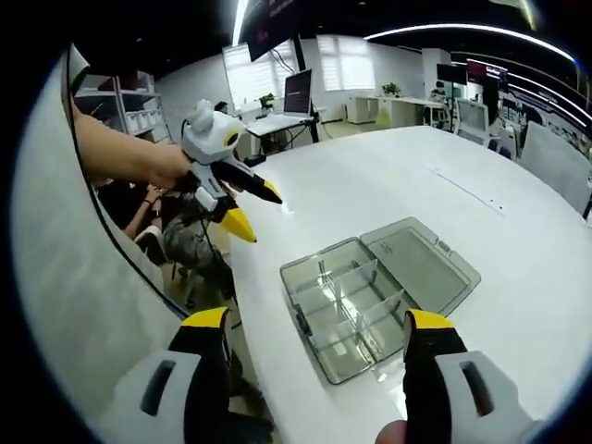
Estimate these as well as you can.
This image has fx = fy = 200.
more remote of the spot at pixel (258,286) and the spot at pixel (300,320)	The spot at pixel (258,286).
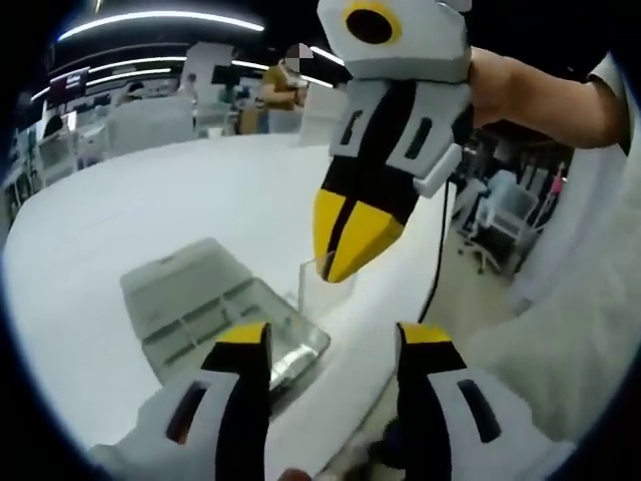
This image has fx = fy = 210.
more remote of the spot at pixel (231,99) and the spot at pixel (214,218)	The spot at pixel (231,99).
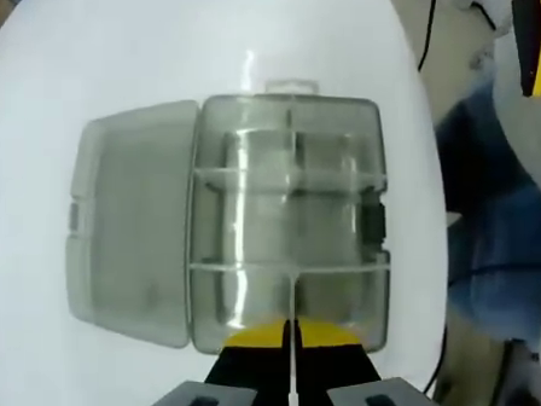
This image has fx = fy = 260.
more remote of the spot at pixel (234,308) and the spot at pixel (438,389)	The spot at pixel (438,389).
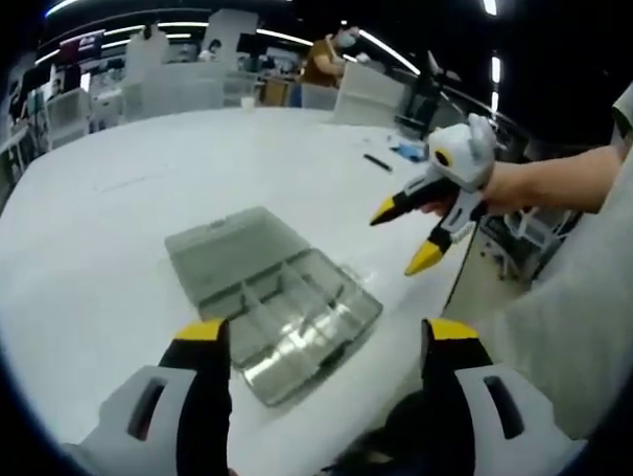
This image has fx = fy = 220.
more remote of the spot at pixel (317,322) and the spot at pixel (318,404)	The spot at pixel (317,322).
